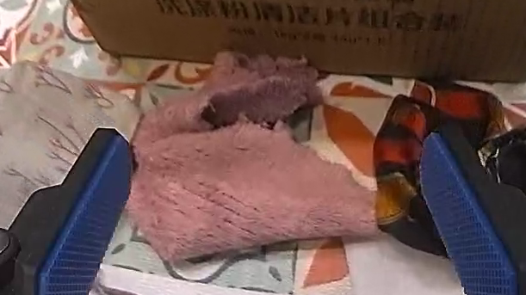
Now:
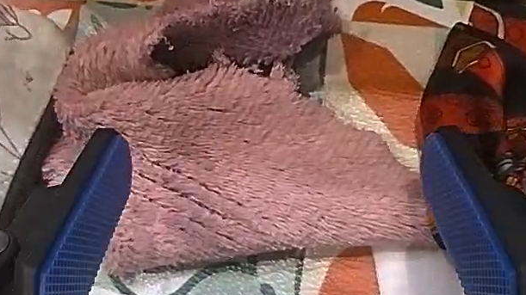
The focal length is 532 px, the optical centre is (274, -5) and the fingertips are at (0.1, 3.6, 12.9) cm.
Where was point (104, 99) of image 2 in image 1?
[169, 143]
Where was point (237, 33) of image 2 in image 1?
[253, 101]
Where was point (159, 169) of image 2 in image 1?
[203, 187]
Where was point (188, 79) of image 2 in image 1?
[223, 130]
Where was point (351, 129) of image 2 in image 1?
[327, 163]
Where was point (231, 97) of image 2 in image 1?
[249, 141]
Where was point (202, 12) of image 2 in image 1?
[233, 89]
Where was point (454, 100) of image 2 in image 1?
[392, 143]
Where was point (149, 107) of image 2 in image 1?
[199, 147]
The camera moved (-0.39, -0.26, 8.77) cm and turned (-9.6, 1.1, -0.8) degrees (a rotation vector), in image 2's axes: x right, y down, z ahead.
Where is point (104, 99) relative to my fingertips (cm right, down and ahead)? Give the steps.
In image 1: (169, 143)
Lens distortion: small
With the camera's turn undone = (169, 143) rotated by (9.6, -1.1, 0.8) degrees = (160, 49)
Parallax in x = 160 − 104 = 56 px
Pixels from centre = 160 − 274 = -114 px
Depth = (focal length × move right − pixels from centre × move ahead) / parallax = (532 × (-0.39) − (-114) × 8.77) / 56 = (-207.48 − (-999.78)) / 56 = 792.3 / 56 = 14.1 cm
Right of the camera ≈ -4.8 cm
Down from the camera ≈ 2.9 cm
Offset = (right, down, depth) − fingertips = (-4.8, 2.9, 14.1) − (0.1, 3.6, 12.9) = (-4.9, -0.7, 1.2) cm
Is that point where the fingertips would close? maybe
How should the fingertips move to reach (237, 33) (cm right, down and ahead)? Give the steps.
In image 1: (253, 101)
Lens distortion: too large to triangulate
Depth ≈ 13.5 cm
Right of the camera = (x − centre x) × depth / focal length = (237 − 274) × 13.5 / 532 = -0.9 cm
Down from the camera = (y − centre y) × depth / focal length = (33 − (-5)) × 13.5 / 532 = 1.0 cm
Offset = (right, down, depth) − fingertips = (-0.9, 1.0, 13.5) − (0.1, 3.6, 12.9) = (-1.0, -2.6, 0.6) cm
Is that point where the fingertips would close? no
